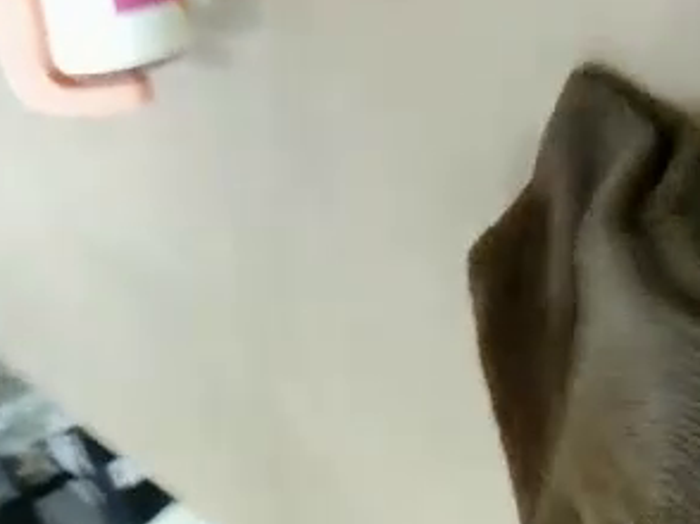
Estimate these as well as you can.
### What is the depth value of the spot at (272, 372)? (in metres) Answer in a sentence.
Along the camera's viewing axis, the spot at (272, 372) is 0.380 metres out.

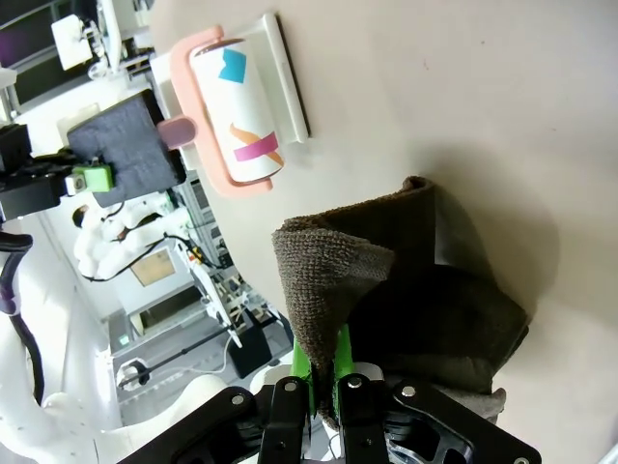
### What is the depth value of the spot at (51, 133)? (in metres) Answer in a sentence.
Along the camera's viewing axis, the spot at (51, 133) is 4.466 metres out.

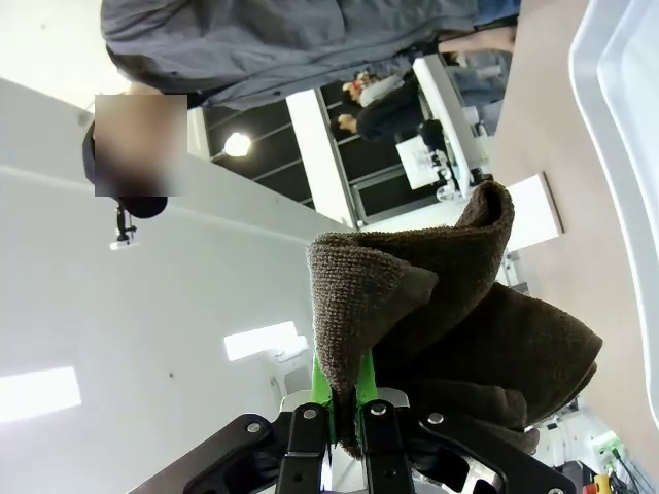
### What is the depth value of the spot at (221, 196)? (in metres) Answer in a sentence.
Along the camera's viewing axis, the spot at (221, 196) is 3.007 metres out.

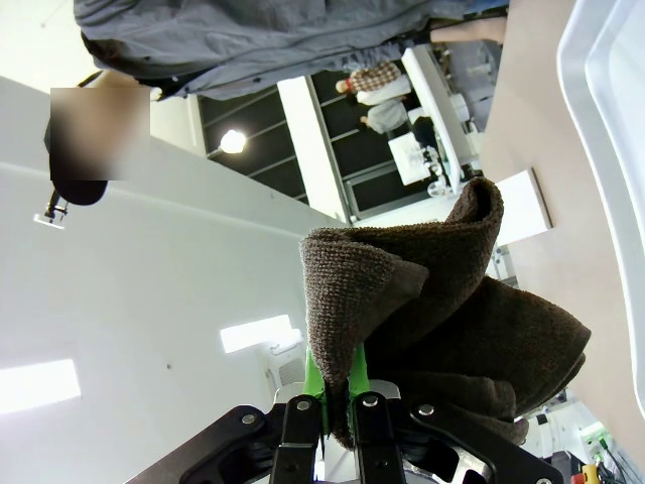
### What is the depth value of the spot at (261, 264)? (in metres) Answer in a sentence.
Along the camera's viewing axis, the spot at (261, 264) is 3.369 metres out.

